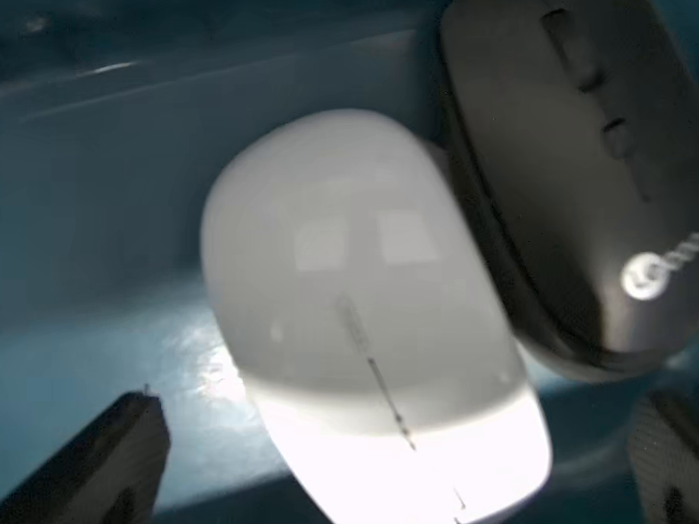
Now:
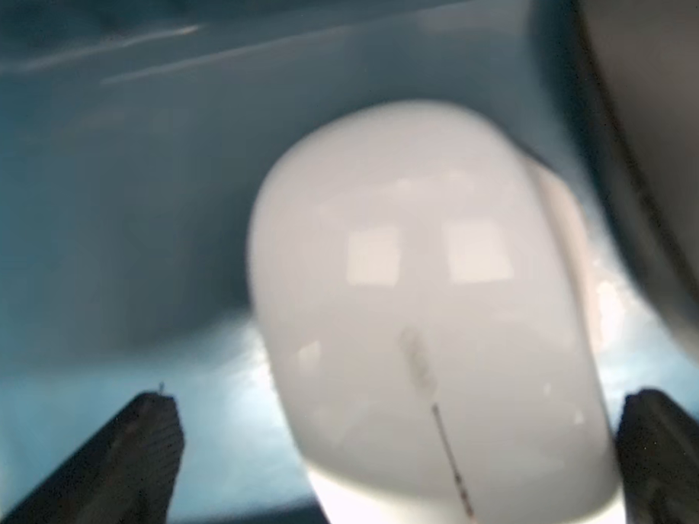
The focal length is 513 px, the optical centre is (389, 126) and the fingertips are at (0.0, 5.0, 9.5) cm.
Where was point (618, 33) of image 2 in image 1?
[472, 69]
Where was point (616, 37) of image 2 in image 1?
[470, 73]
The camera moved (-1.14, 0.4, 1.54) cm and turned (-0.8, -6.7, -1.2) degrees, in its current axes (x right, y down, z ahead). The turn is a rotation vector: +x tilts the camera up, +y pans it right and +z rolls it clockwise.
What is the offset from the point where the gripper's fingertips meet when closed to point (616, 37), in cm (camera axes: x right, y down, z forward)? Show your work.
In image 1: (470, 73)
Lens distortion: small
Without the rotation = (470, 73) rotated by (0.8, 6.7, 1.2) degrees = (534, 67)
Parallax in x = 534 - 616 = -82 px
Pixels from centre = 534 - 389 = 145 px
Depth = (focal length * move right - pixels from centre * move ahead) / parallax = (513 * (-1.14) - 145 * 1.54) / (-82) = (-584.82 - 223.3) / (-82) = -808.12 / (-82) = 9.9 cm
Right of the camera = (x - centre x) * depth / focal length = (616 - 389) * 9.9 / 513 = 4.4 cm
Down from the camera = (y - centre y) * depth / focal length = (37 - 126) * 9.9 / 513 = -1.7 cm
From the fingertips = (right, down, depth) - fingertips = (4.4, -1.7, 9.9) - (0.0, 5.0, 9.5) = (4.4, -6.7, 0.4) cm
Between the fingers? no
